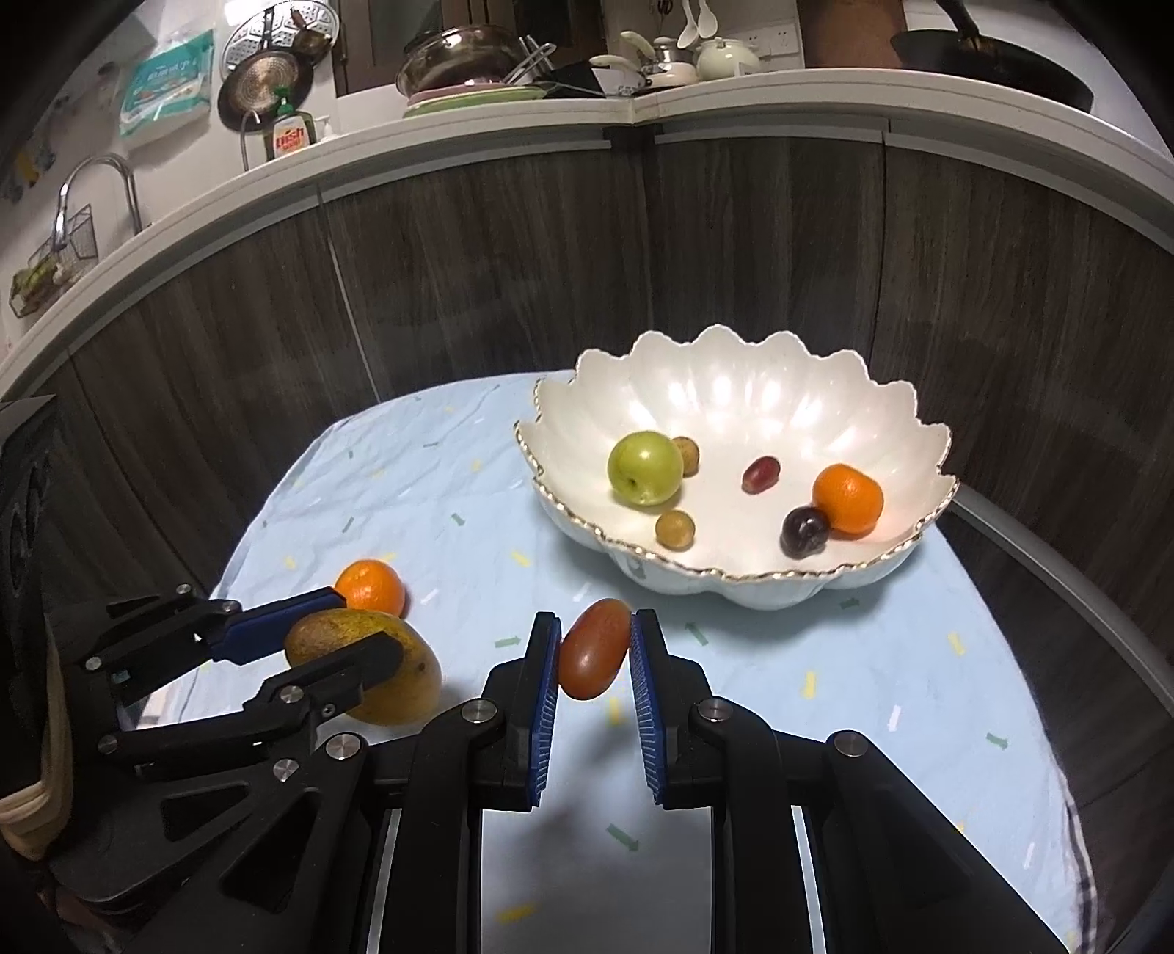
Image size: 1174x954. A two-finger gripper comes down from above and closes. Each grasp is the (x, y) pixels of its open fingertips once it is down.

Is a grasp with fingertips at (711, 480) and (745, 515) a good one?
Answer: No

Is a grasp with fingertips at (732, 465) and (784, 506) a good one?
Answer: Yes

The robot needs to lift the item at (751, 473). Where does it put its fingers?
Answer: [[729, 508], [789, 463]]

